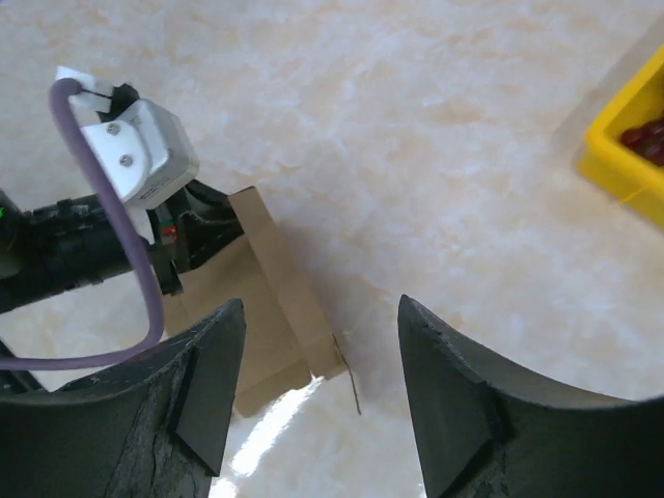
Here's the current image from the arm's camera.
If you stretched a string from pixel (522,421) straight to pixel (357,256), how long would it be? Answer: The segment joining pixel (522,421) and pixel (357,256) has a length of 32.0 cm.
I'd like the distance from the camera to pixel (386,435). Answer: Pixel (386,435) has a depth from the camera of 33.3 cm.
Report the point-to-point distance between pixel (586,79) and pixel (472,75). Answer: The straight-line distance between pixel (586,79) and pixel (472,75) is 11.2 cm.
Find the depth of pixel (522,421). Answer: From the lens, pixel (522,421) is about 5.7 cm away.
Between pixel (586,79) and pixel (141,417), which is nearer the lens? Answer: For pixel (141,417) versus pixel (586,79), closer to the camera is pixel (141,417).
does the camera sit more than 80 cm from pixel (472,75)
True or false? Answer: False.
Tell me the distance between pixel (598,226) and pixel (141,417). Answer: The distance separating pixel (598,226) and pixel (141,417) is roughly 40.5 cm.
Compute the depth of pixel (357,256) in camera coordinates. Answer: In this image, the depth of pixel (357,256) is roughly 37.6 cm.
